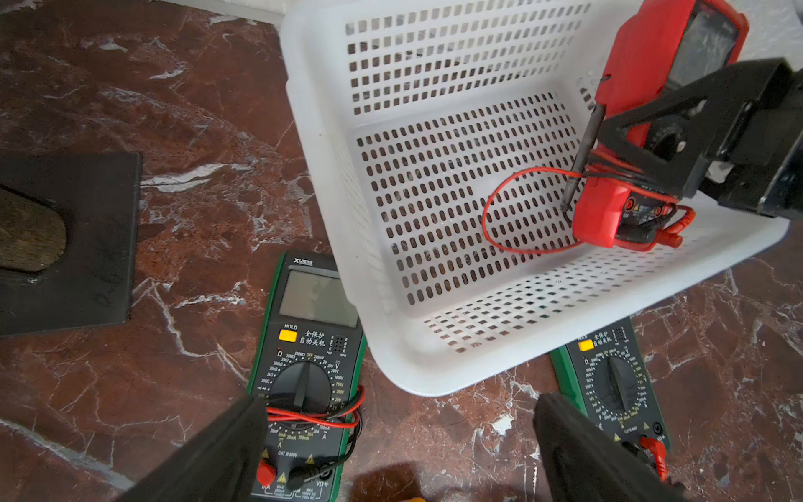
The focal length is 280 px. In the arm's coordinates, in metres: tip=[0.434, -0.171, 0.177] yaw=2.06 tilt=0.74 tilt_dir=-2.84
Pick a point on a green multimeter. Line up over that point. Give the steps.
Green multimeter: pixel (310, 351)
Where the gripper would land: (381, 378)
Gap right in the picture ~ -0.048 m
Gap up in the picture ~ 0.010 m
Picture right, in the arm's axes = (cos(yaw), sin(yaw)) = (cos(2.06), sin(2.06)) = (-0.470, 0.883)
Picture up, in the arm's axes = (-sin(yaw), cos(yaw)) = (-0.883, -0.470)
Move = gap right * picture right + gap up * picture up = -0.048 * (-0.470, 0.883) + 0.010 * (-0.883, -0.470) = (0.014, -0.047) m
New position = tip + move = (0.434, -0.171) + (0.014, -0.047) = (0.448, -0.218) m
Length of the move = sqrt(0.014**2 + (-0.047)**2) = 0.049 m
Lined up already (within 0.02 m)? 0.049 >= 0.02, so no
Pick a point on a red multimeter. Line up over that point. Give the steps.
Red multimeter: pixel (681, 39)
Where the gripper would land: (381, 378)
Gap right in the picture ~ 0.198 m
Gap up in the picture ~ 0.202 m
Picture right, in the arm's axes = (cos(yaw), sin(yaw)) = (cos(2.06), sin(2.06)) = (-0.470, 0.883)
Picture up, in the arm's axes = (-sin(yaw), cos(yaw)) = (-0.883, -0.470)
Move = gap right * picture right + gap up * picture up = 0.198 * (-0.470, 0.883) + 0.202 * (-0.883, -0.470) = (-0.271, 0.080) m
New position = tip + move = (0.434, -0.171) + (-0.271, 0.080) = (0.163, -0.091) m
Length of the move = sqrt((-0.271)**2 + 0.080**2) = 0.283 m
Lined up already (within 0.02 m)? 0.283 >= 0.02, so no
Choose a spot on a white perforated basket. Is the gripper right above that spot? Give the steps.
White perforated basket: pixel (441, 95)
Where the gripper would land: (381, 378)
Gap right in the picture ~ 0.070 m
Gap up in the picture ~ 0.253 m
Picture right, in the arm's axes = (cos(yaw), sin(yaw)) = (cos(2.06), sin(2.06)) = (-0.470, 0.883)
Picture up, in the arm's axes = (-sin(yaw), cos(yaw)) = (-0.883, -0.470)
Move = gap right * picture right + gap up * picture up = 0.070 * (-0.470, 0.883) + 0.253 * (-0.883, -0.470) = (-0.256, -0.057) m
New position = tip + move = (0.434, -0.171) + (-0.256, -0.057) = (0.178, -0.228) m
Length of the move = sqrt((-0.256)**2 + (-0.057)**2) = 0.262 m
Lined up (within 0.02 m)? 0.262 >= 0.02, so no
